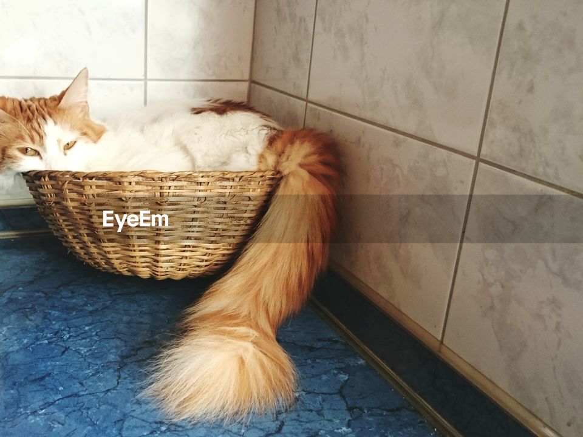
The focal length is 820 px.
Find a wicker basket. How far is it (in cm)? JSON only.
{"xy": [170, 194], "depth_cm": 95.8}
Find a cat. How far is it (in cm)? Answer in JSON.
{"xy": [265, 264], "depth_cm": 94.0}
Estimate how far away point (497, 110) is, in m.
0.772
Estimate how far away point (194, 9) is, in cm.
123.0
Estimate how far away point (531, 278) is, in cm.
74.9
